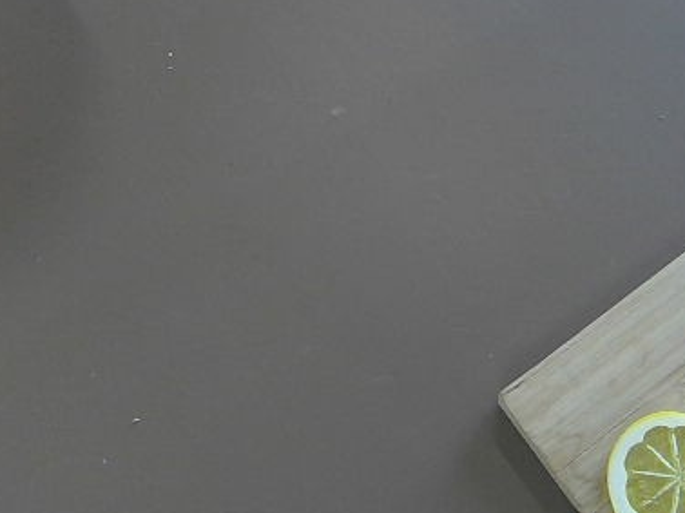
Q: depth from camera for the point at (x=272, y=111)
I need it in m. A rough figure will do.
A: 0.43 m
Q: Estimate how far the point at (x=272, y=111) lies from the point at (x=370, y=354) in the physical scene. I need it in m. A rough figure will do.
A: 0.13 m
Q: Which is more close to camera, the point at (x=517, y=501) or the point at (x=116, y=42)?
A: the point at (x=517, y=501)
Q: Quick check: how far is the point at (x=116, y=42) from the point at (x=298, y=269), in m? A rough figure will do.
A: 0.16 m
